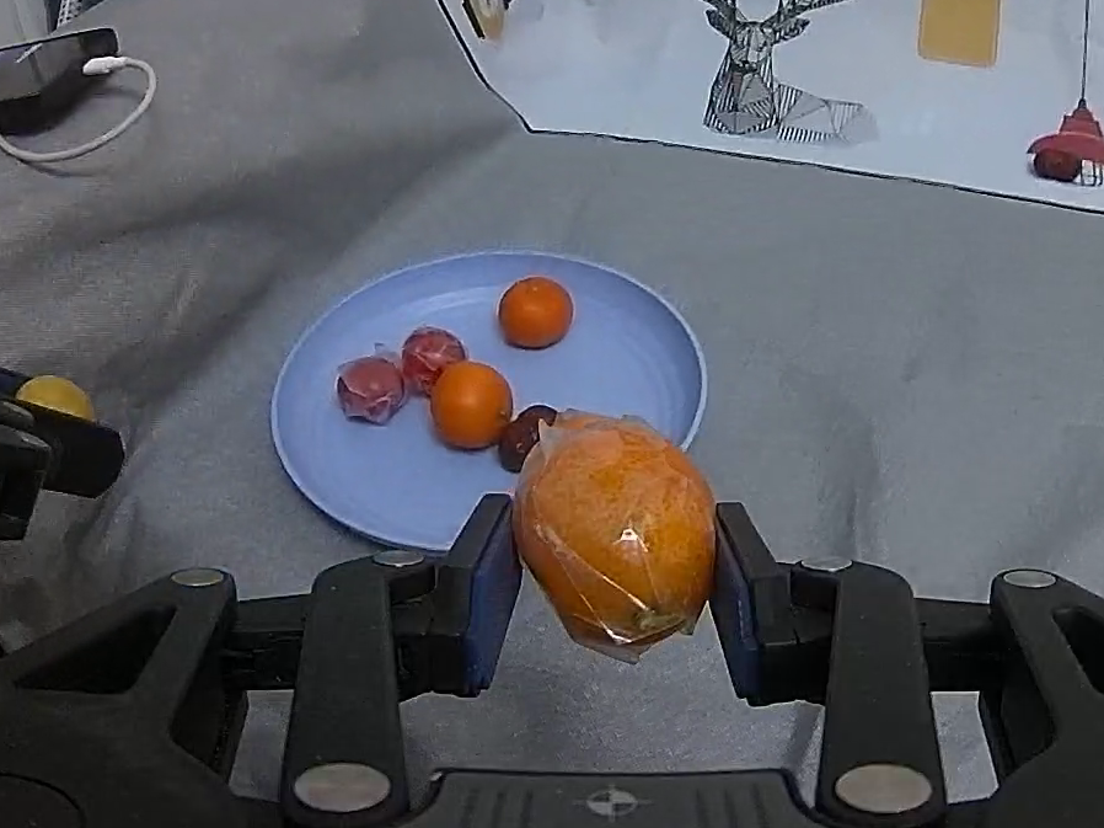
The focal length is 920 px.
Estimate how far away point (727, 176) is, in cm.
60.5
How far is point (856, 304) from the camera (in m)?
0.492
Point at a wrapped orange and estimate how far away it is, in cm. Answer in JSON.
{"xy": [614, 541], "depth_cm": 12.3}
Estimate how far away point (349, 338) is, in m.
0.456
